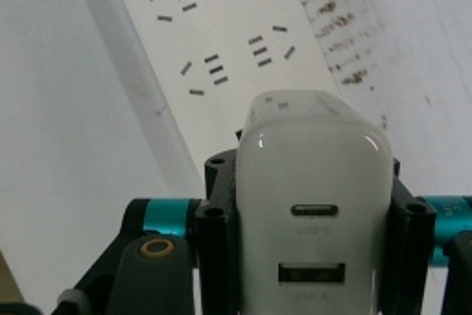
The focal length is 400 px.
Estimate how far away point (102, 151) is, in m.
0.238
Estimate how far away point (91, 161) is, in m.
0.238
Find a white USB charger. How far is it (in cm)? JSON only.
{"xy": [310, 221], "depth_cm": 8.1}
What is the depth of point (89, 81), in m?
0.236
